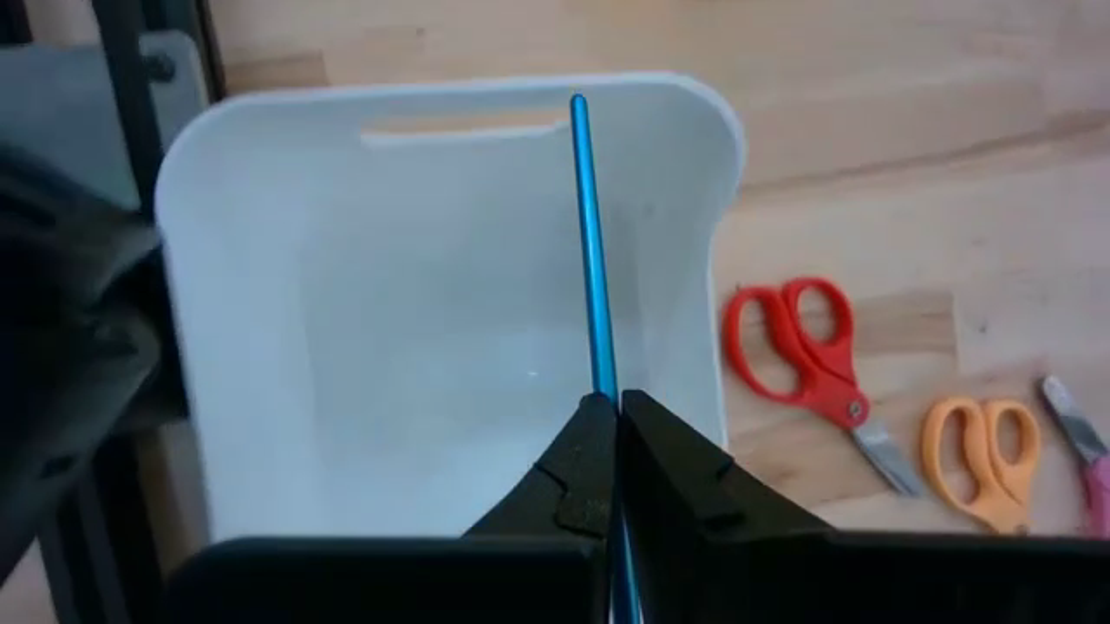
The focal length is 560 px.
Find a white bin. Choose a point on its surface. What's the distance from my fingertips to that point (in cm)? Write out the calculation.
Where the fingertips would meet: at (612, 415), depth ≈ 11.0 cm
White bin: at (375, 252), depth ≈ 20.7 cm
Ahead = object depth - fingertip depth = 20.7 - 11.0 = 9.7 cm
Right of the fingertips ≈ -7.8 cm
Down from the fingertips ≈ -4.3 cm
Straight-line distance = √(ahead² + right² + down²) = √(9.7² + (-7.8)² + (-4.3)²) = 13.2 cm
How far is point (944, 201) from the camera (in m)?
0.251
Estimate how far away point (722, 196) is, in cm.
16.2
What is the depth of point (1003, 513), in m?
0.260
